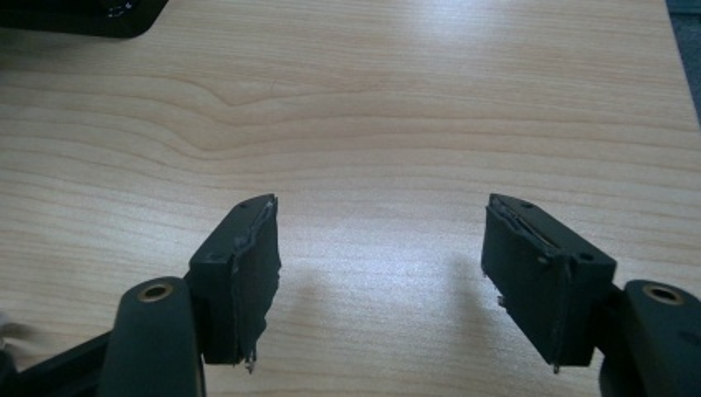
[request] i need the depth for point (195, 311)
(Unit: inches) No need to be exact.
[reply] Estimated at 3 in.
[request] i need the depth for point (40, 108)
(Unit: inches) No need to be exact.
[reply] Estimated at 7 in.
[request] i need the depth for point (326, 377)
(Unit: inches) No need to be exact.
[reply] Estimated at 4 in.
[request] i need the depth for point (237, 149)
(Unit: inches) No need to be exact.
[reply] Estimated at 6 in.
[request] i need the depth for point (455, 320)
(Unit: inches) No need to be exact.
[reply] Estimated at 5 in.
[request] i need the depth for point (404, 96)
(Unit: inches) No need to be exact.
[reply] Estimated at 6 in.
